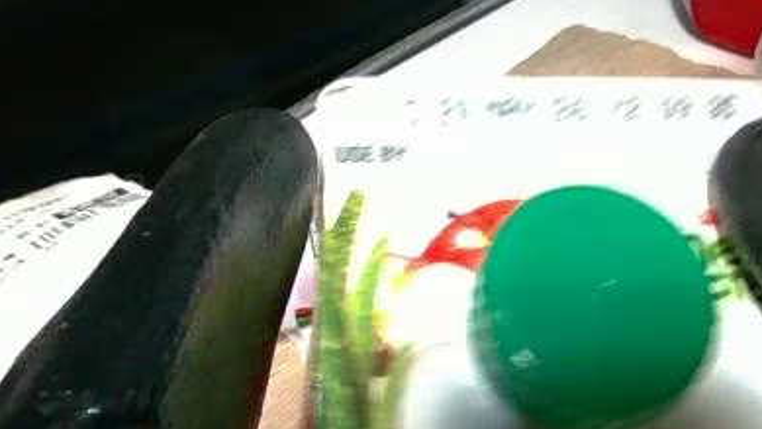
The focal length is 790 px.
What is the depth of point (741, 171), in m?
0.096
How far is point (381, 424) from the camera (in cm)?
8.1
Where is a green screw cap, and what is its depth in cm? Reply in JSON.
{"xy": [594, 306], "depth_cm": 8.0}
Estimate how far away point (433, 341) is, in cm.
8.5
